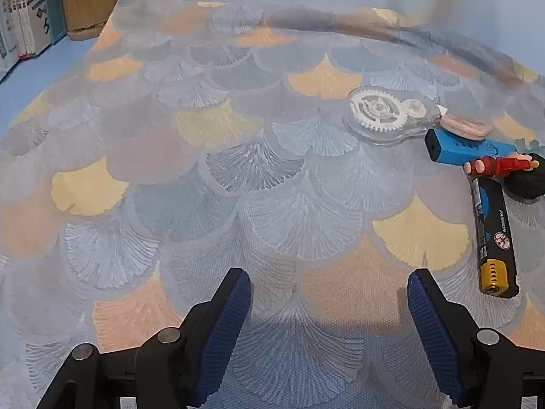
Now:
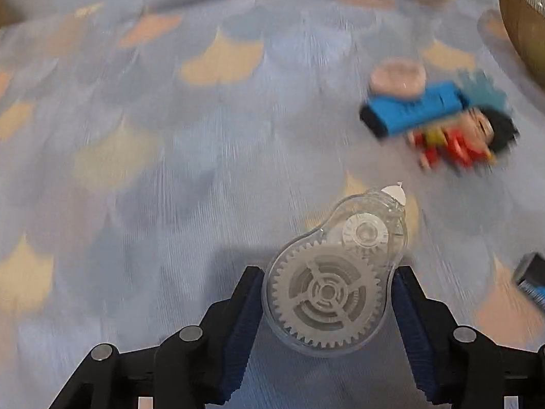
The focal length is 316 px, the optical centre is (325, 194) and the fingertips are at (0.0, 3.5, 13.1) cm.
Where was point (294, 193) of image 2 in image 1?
[367, 196]
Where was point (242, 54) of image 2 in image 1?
[343, 80]
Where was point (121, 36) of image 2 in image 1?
[237, 35]
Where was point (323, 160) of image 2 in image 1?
[397, 179]
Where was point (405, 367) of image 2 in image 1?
[428, 371]
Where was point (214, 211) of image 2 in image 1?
[297, 190]
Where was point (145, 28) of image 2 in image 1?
[260, 36]
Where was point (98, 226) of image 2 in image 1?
[184, 170]
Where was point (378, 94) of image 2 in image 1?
[442, 127]
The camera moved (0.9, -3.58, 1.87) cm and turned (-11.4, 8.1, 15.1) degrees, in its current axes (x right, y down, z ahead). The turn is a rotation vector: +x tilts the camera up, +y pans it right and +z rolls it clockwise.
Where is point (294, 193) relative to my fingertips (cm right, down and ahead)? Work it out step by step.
Same point in image 1: (367, 196)
Lens distortion: small
Corrected for the turn = (367, 196) rotated by (11.4, -8.1, -15.1) degrees = (314, 128)
Shift in y = 128 - 193 = -65 px
Pixels from centre = 128 - 194 = -66 px
Depth = (focal length * move down - pixels from centre * move ahead) / shift = (316 * (-3.58) - (-66) * 1.87) / (-65) = (-1131.28 - (-123.42)) / (-65) = -1007.86 / (-65) = 15.5 cm
Right of the camera = (x - centre x) * depth / focal length = (294 - 325) * 15.5 / 316 = -1.5 cm
Down from the camera = (y - centre y) * depth / focal length = (193 - 194) * 15.5 / 316 = 0.0 cm
From the fingertips = (right, down, depth) - fingertips = (-1.5, 0.0, 15.5) - (0.0, 3.5, 13.1) = (-1.5, -3.5, 2.4) cm
Would the fingertips close on that exact spot? no
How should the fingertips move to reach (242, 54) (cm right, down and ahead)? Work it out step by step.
Same point in image 1: (343, 80)
Lens distortion: too large to triangulate
Depth by eye: about 19.5 cm
Right of the camera: about -5.7 cm
Down from the camera: about -9.5 cm
From the fingertips = (right, down, depth) - fingertips = (-5.7, -9.5, 19.5) - (0.0, 3.5, 13.1) = (-5.7, -13.0, 6.4) cm
Would the fingertips close on that exact spot? no
